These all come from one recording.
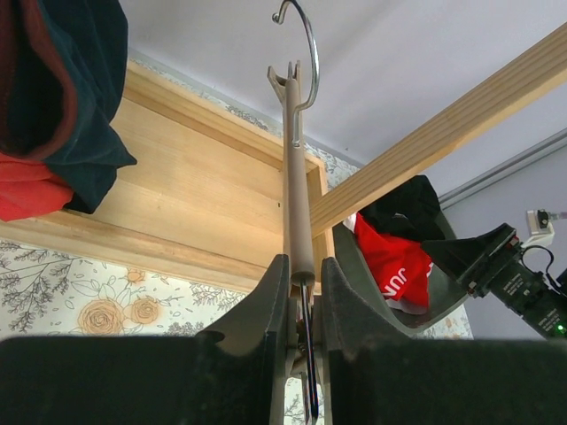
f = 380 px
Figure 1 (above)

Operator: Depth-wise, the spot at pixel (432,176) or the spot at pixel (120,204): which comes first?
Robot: the spot at pixel (120,204)
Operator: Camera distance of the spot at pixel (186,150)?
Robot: approx. 20.6 inches
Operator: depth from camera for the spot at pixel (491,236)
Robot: approx. 19.1 inches
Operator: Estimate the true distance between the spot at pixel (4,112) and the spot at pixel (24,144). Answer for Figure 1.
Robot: approx. 0.7 inches
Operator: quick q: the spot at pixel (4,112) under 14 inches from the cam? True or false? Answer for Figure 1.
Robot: true
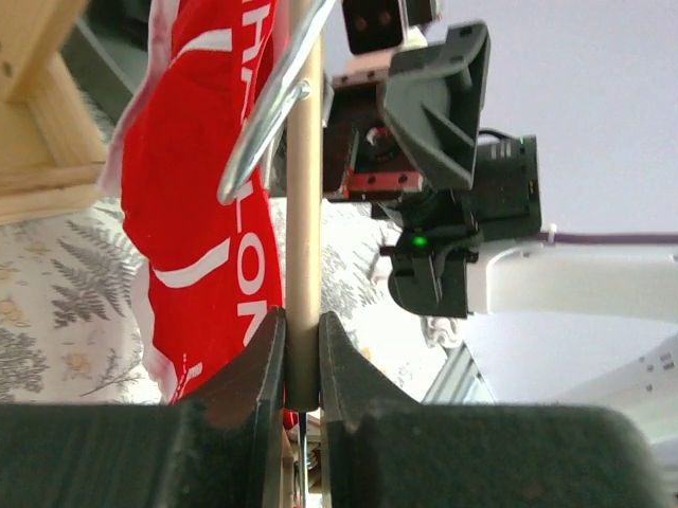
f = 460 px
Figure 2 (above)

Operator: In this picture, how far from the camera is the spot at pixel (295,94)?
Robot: approx. 5.0 inches
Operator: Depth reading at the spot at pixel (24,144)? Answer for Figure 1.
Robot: approx. 8.2 inches
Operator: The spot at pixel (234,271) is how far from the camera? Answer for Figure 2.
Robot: approx. 6.8 inches
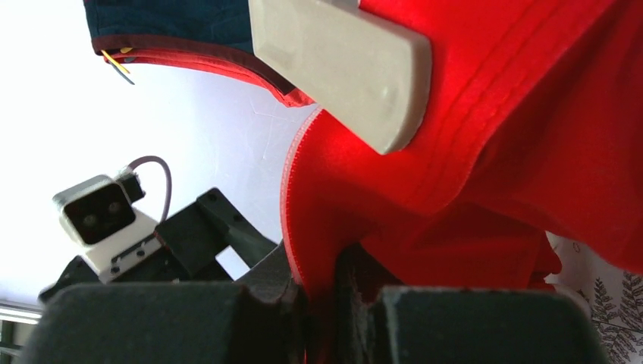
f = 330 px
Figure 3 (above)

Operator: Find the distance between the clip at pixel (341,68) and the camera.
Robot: approx. 3.0 inches
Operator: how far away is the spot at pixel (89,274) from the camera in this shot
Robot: approx. 10.7 inches
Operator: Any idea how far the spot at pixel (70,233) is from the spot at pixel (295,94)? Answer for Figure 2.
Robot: approx. 11.8 inches
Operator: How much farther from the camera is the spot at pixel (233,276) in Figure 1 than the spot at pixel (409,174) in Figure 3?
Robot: 14.0 inches
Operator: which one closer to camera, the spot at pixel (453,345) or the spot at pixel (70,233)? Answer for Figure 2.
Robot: the spot at pixel (70,233)
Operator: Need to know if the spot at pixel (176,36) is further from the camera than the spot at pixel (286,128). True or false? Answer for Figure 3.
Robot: false
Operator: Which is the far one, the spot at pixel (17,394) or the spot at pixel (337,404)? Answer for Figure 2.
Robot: the spot at pixel (17,394)
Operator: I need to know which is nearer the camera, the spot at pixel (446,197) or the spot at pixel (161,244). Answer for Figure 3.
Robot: the spot at pixel (446,197)
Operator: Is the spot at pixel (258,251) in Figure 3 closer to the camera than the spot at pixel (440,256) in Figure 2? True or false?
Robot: true
